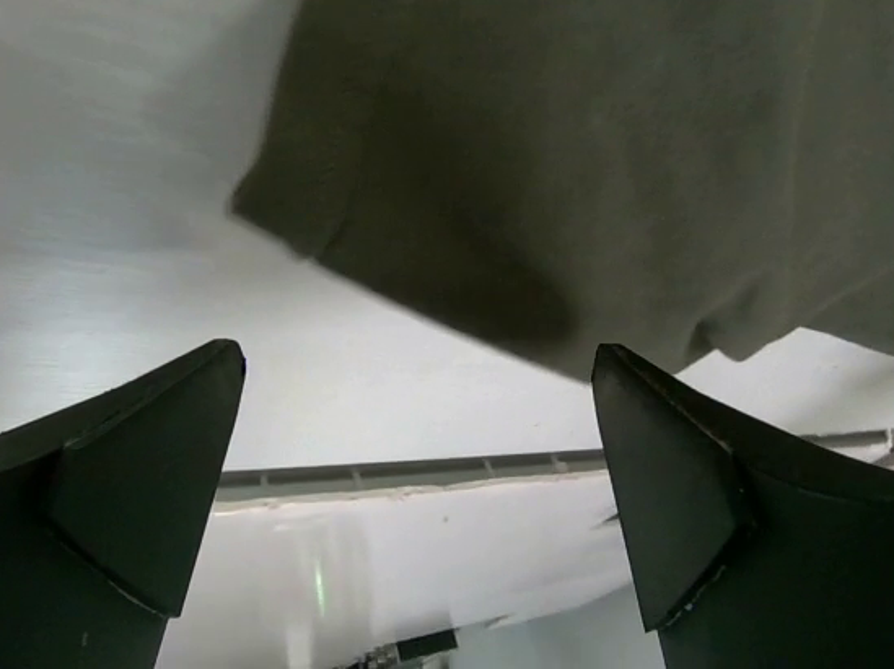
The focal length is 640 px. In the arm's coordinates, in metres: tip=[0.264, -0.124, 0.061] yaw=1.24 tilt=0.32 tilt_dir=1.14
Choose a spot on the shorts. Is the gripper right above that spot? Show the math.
Shorts: pixel (645, 116)
Spot straight below the gripper: (376, 249)
Error right in the image ≈ 0.069 m
Error up in the image ≈ 0.029 m
Image right, in the arm's axes = (cos(yaw), sin(yaw)) = (cos(1.24), sin(1.24)) = (0.325, 0.946)
Image up, in the arm's axes = (-sin(yaw), cos(yaw)) = (-0.946, 0.325)
Move = error right * image right + error up * image up = 0.069 * (0.325, 0.946) + 0.029 * (-0.946, 0.325) = (-0.005, 0.075) m
New position = tip + move = (0.264, -0.124) + (-0.005, 0.075) = (0.259, -0.049) m
Length of the move = sqrt((-0.005)^2 + 0.075^2) = 0.075 m
Lined up (within 0.02 m)? 0.075 >= 0.02, so no
